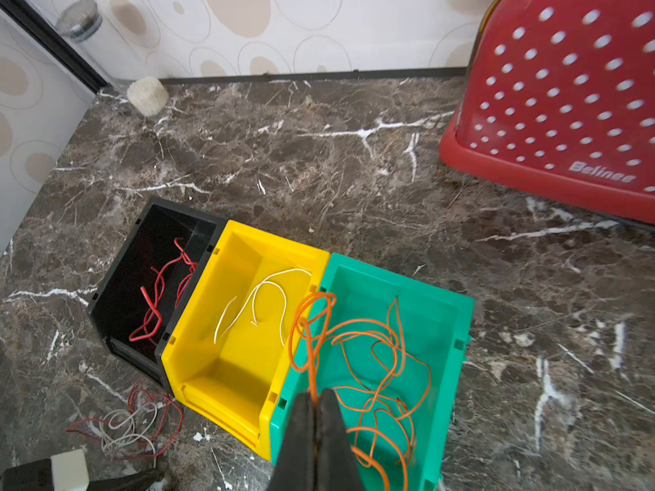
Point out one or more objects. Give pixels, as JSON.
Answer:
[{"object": "orange cable", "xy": [311, 366]}]

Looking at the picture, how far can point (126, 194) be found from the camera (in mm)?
460

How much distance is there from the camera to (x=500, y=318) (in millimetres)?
282

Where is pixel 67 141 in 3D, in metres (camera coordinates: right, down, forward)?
(-0.581, -0.216, 0.602)

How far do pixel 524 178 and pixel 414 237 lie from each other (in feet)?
0.388

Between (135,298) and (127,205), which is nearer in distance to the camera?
(135,298)

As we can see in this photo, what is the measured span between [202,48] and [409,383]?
1.950 feet

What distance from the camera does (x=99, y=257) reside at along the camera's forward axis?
425 mm

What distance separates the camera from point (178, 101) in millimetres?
515

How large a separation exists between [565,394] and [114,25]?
0.811 metres

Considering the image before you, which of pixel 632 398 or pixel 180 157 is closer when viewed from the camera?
pixel 632 398

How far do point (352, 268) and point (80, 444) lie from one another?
0.391 m

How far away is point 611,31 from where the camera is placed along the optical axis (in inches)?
7.15

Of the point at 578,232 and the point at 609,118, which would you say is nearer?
the point at 609,118

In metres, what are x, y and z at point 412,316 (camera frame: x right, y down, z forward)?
(0.086, 0.068, 0.292)

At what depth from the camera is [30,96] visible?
0.534m

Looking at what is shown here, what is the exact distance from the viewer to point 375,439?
0.263 m

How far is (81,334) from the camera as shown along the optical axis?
38.2 centimetres
